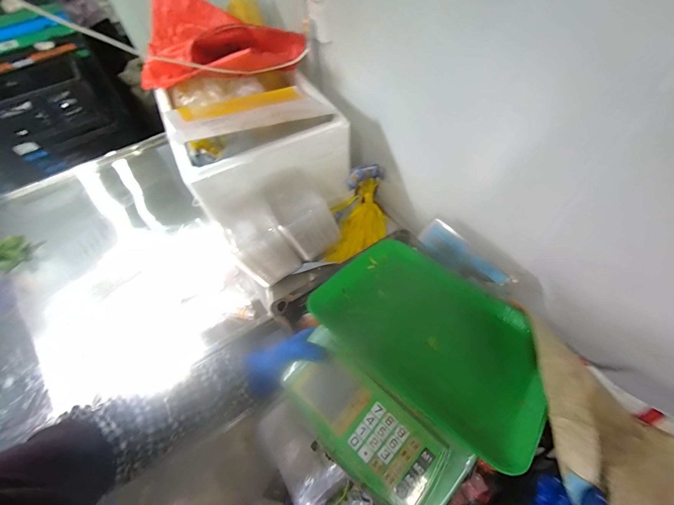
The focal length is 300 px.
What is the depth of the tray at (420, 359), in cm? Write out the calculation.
Edges: (311, 293), (533, 458)
Actual size ≈ 39.7 cm
Apparent size = sqrt((533 - 311)^2 + (458 - 293)^2) = 277 px
Distance = focal length * actual size / apparent size = 300 * 39.7 / 277 = 43.0 cm
